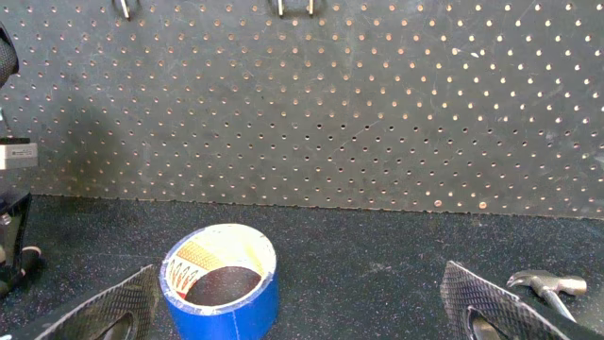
### After rotating the frame by 180°, which direction from the hammer near (x=545, y=283), right or left, would you look to find the tape roll near (x=225, y=246)? Answer in JSON.
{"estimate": "right"}

### Which direction, left or right in the image, do you nudge the tape roll near (x=225, y=246) to move it nearer the hammer near (x=545, y=283)? Answer in JSON.
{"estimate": "right"}

